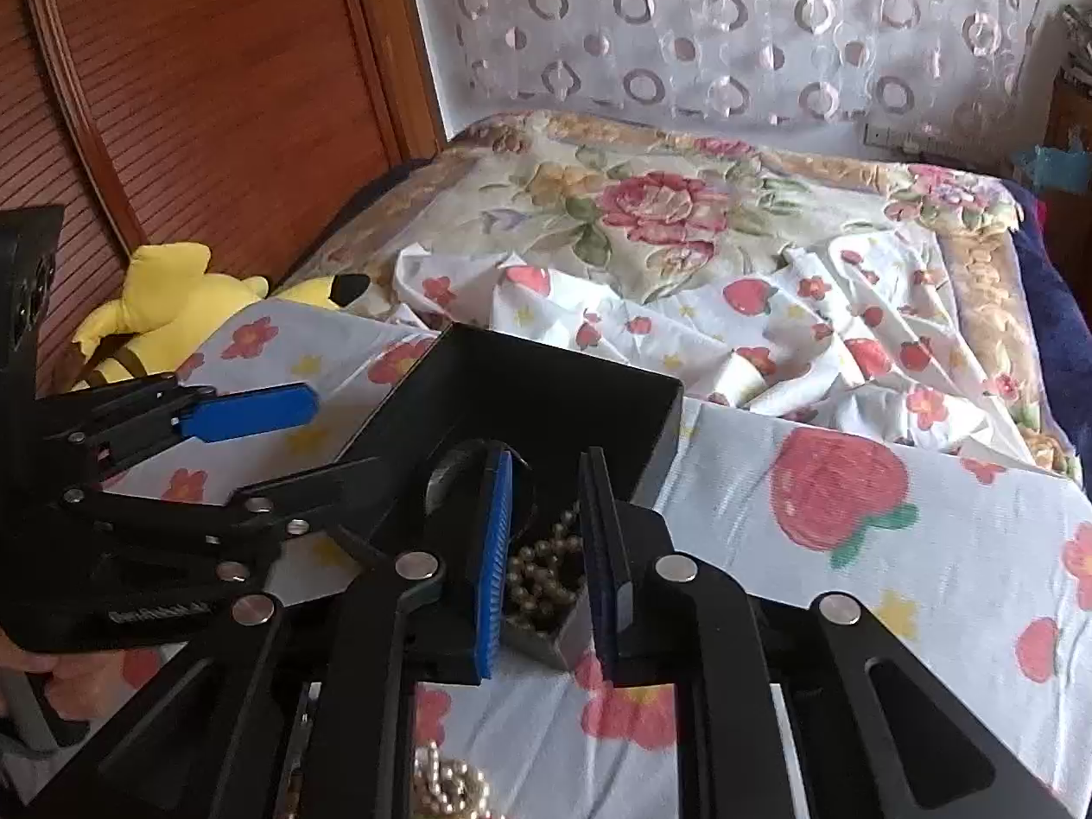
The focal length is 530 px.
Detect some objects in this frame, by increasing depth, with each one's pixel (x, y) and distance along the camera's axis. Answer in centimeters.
- pearl necklace: [545, 579]; 21.1 cm
- yellow plush toy: [169, 303]; 57.9 cm
- floral bedspread: [650, 217]; 94.1 cm

